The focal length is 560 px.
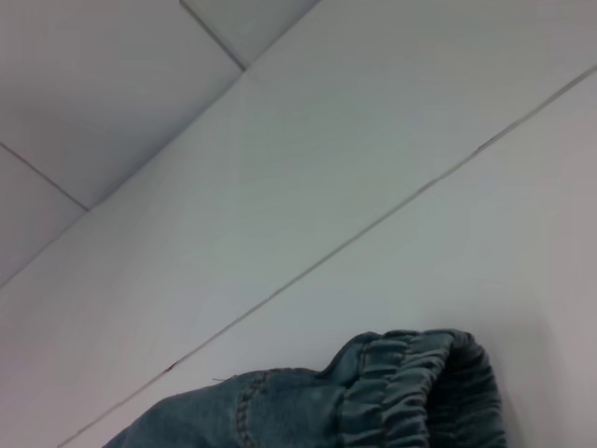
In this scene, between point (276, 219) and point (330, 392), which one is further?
point (276, 219)

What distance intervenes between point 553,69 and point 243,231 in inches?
11.53

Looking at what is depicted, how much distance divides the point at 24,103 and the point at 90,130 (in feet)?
0.331

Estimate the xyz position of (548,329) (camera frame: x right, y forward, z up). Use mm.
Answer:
(107, 249, -46)

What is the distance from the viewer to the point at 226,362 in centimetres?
40.7

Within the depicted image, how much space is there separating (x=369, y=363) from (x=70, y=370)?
0.462 m

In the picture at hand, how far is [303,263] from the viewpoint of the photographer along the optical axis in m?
0.423

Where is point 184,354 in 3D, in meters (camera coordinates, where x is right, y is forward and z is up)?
(-0.097, 0.458, -0.104)

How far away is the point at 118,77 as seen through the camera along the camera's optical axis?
0.859 metres

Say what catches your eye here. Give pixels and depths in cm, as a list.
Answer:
- waist [420, 393]: 21.8 cm

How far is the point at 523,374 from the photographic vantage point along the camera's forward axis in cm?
24.4

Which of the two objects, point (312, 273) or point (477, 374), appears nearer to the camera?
point (477, 374)

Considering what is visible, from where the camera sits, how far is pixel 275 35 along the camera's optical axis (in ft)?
2.755

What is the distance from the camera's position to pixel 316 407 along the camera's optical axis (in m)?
0.243

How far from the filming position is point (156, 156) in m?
0.945

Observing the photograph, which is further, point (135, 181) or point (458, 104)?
point (135, 181)

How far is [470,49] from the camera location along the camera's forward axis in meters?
0.464

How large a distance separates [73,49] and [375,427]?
0.785 metres
